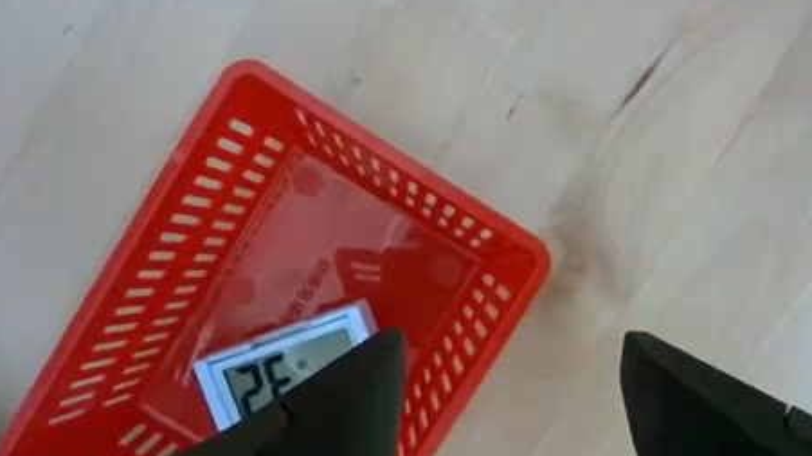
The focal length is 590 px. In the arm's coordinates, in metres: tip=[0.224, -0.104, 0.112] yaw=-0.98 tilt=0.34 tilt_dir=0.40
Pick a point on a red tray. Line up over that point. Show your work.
Red tray: pixel (148, 303)
Going straight down, the gripper lands at: (467, 301)
Offset right in the image ≈ -0.109 m
Offset up in the image ≈ 0.001 m
Image right, in the arm's axes = (cos(yaw), sin(yaw)) = (cos(-0.98), sin(-0.98)) = (0.557, -0.830)
Image up, in the arm's axes = (-sin(yaw), cos(yaw)) = (0.830, 0.557)
Move = offset right × image right + offset up × image up = -0.109 × (0.557, -0.830) + 0.001 × (0.830, 0.557) = (-0.060, 0.091) m
Target = tip + move = (0.224, -0.104) + (-0.060, 0.091) = (0.164, -0.013) m
Length of the move = √((-0.060)² + 0.091²) = 0.109 m
Lined up to begin with (within 0.02 m)? 0.109 ≥ 0.02, so no
